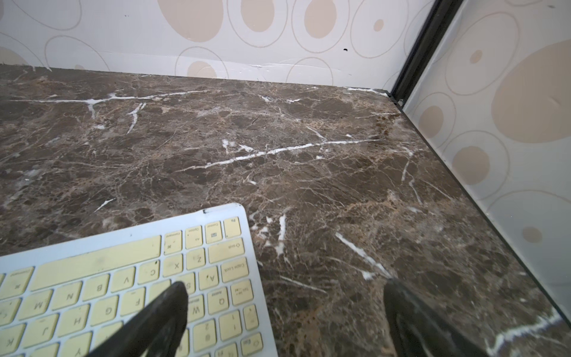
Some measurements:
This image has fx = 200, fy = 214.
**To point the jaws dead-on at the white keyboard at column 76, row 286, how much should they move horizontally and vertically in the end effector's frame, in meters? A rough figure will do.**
0.15 m left / 0.04 m down.

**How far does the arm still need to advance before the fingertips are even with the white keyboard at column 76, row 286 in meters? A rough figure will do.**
About 0.03 m.

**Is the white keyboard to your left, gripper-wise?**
Yes.

